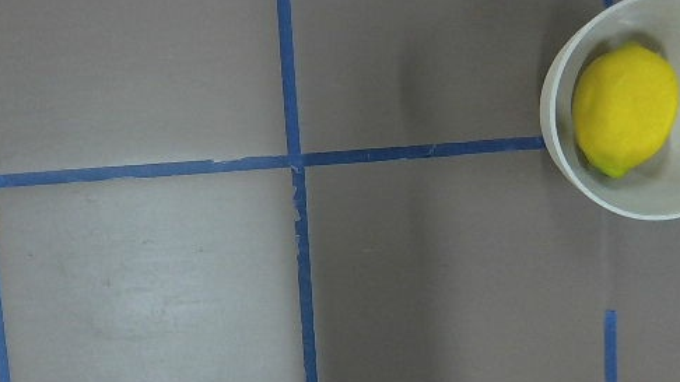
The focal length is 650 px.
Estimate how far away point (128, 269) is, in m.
0.50
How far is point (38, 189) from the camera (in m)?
0.49
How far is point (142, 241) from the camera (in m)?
0.50
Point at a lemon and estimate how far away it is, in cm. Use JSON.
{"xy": [627, 91], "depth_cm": 43.8}
